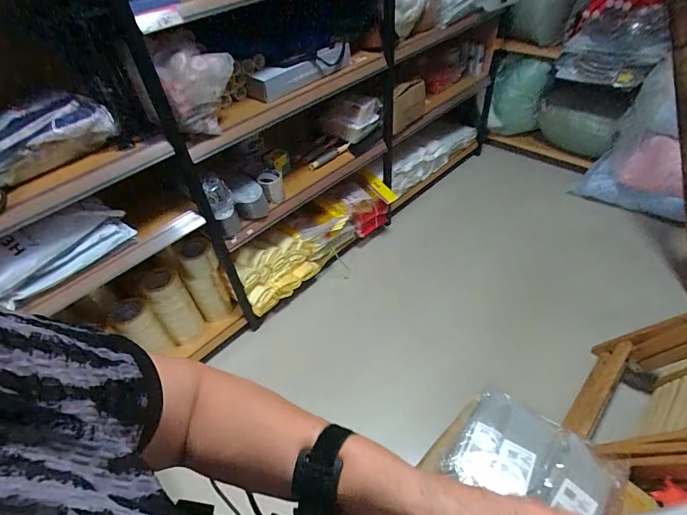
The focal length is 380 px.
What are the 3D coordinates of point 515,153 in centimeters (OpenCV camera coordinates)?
(99.7, -59.8, 223.0)

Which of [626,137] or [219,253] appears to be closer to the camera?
[219,253]

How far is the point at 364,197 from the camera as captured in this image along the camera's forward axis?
183.2cm

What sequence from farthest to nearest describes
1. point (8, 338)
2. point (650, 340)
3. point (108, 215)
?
point (650, 340)
point (108, 215)
point (8, 338)

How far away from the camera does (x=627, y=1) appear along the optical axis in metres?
1.568

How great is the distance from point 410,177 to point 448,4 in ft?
2.596

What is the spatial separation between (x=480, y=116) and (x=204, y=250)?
169.3 cm

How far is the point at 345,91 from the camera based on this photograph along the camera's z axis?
5.039 feet

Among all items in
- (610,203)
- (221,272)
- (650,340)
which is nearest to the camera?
(650,340)

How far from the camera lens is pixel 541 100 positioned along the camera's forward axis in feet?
6.679

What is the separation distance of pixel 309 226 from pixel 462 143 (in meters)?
1.128

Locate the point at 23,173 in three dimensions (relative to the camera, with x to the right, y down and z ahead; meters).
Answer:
(-0.762, -0.200, 0.899)

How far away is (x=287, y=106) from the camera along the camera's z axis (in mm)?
1244

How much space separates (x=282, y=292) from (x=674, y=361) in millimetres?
1403

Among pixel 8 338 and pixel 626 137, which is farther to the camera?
pixel 626 137

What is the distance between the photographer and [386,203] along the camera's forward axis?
1.885m

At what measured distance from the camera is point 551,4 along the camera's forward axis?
1747mm

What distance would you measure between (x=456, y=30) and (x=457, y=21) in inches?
2.07

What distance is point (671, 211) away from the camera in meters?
1.843

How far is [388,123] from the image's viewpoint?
5.309 ft

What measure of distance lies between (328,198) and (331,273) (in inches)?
14.48

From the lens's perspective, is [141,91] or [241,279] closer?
[141,91]

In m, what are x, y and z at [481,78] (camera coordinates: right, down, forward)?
(0.720, -0.936, 2.018)
